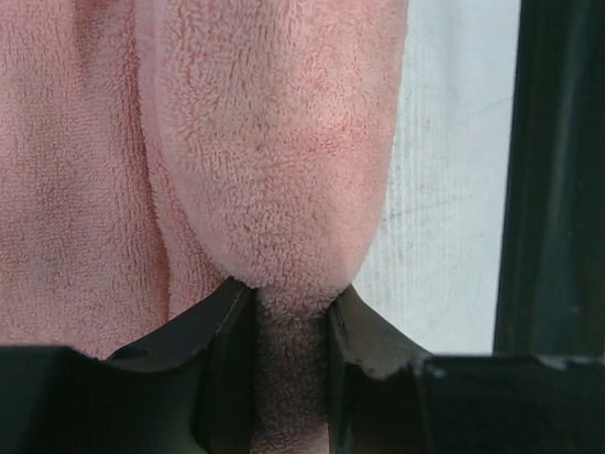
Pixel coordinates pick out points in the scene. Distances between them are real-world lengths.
1. How far off is the spot at x=455, y=93 from the spot at x=91, y=324?
18.4 cm
2. Give the depth of the spot at x=554, y=126 relative to the camera.
24.8 cm
3. What's the z-distance of the spot at x=455, y=93 from the camera?
20.6 cm
4. Next: the spot at x=429, y=178 or the spot at x=528, y=152, which is closer to the camera?
the spot at x=429, y=178
5. Given the spot at x=91, y=324 and the spot at x=22, y=77, return the one farther from the camera.
the spot at x=91, y=324
6. From the viewpoint of this shot, is the spot at x=238, y=161 under 19 cm away?
yes
7. How far would I have to move to get from the spot at x=554, y=126 to the spot at x=429, y=178 in a straight line?
9.9 cm
